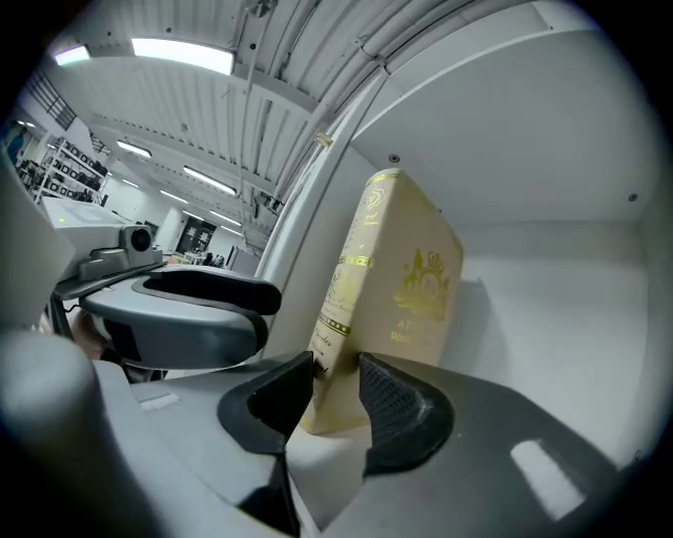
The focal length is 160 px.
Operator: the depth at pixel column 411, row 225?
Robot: 0.129 meters
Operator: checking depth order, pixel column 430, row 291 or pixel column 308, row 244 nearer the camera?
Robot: pixel column 430, row 291
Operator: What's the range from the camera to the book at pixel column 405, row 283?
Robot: 0.131 meters
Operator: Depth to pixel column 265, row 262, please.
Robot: 0.368 meters
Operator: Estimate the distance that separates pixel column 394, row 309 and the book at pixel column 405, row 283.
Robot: 0.028 meters
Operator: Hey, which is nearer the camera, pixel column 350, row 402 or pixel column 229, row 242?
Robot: pixel column 350, row 402
